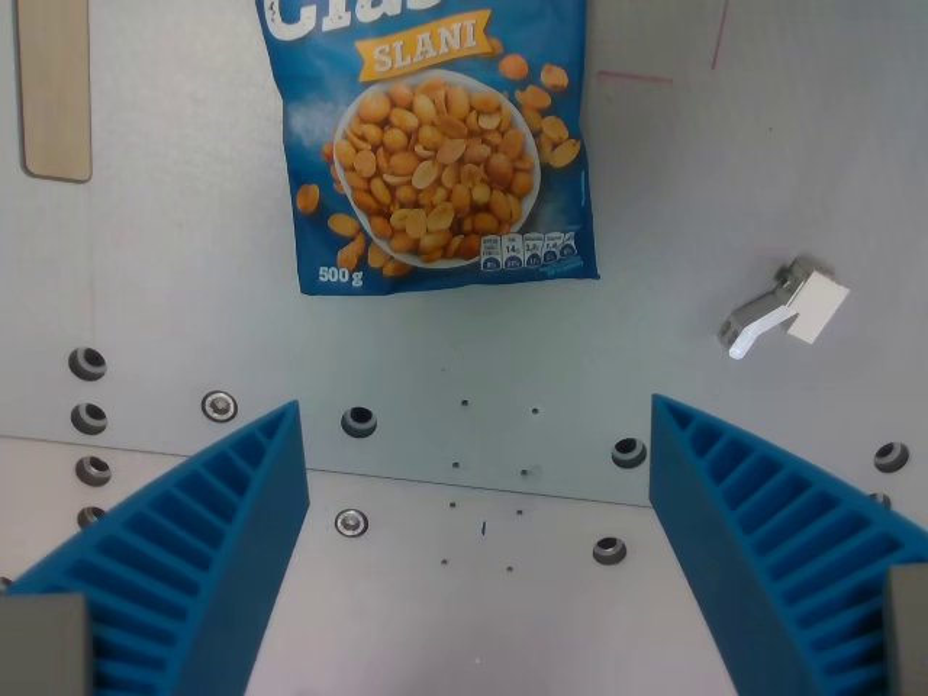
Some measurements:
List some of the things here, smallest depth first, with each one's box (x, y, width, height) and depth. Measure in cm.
blue peanut bag: [257, 0, 340, 296]; 36.3 cm
wooden board: [16, 0, 75, 183]; 37.9 cm
metal bracket: [718, 257, 132, 103]; 40.3 cm

